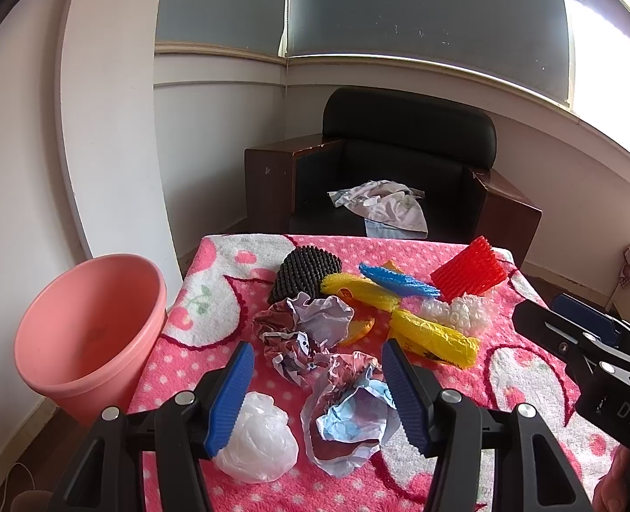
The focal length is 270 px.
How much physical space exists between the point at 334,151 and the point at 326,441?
1.062 metres

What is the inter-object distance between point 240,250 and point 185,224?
0.884m

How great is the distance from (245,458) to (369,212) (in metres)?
0.779

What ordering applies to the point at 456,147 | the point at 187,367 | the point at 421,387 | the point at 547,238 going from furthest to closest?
the point at 547,238 → the point at 456,147 → the point at 187,367 → the point at 421,387

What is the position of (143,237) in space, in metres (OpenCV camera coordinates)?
(-0.501, -0.062, 0.680)

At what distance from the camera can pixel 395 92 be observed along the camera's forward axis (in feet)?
3.550

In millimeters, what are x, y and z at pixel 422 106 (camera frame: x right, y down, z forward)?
(477, -685, 1021)

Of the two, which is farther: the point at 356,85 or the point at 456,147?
the point at 356,85

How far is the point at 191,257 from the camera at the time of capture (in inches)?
45.44

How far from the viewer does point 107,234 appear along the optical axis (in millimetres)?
561

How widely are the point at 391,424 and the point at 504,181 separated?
3.278 feet

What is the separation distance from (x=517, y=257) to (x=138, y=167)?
3.540ft

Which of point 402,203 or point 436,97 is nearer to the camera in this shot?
point 402,203

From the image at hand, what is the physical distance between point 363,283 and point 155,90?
1.006 metres

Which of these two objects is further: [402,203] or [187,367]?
[402,203]

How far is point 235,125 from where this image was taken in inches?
46.71

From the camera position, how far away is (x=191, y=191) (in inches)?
42.70

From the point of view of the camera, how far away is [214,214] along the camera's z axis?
1.261 m

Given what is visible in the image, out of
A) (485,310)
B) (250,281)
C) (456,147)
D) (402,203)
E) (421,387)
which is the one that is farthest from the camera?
(456,147)

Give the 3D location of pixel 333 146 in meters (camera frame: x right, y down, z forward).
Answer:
(0.075, -0.449, 1.048)

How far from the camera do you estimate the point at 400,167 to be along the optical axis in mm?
1088

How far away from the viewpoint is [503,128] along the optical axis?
0.979 metres

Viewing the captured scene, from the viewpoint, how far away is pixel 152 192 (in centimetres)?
66.6
